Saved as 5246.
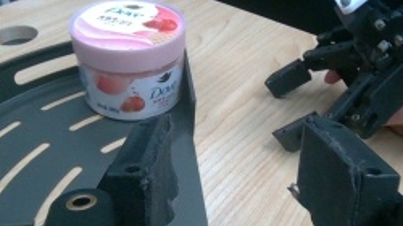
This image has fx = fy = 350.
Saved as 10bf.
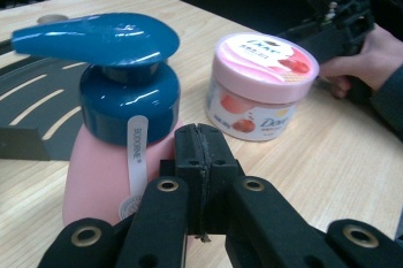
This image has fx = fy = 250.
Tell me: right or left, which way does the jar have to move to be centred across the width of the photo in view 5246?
Right

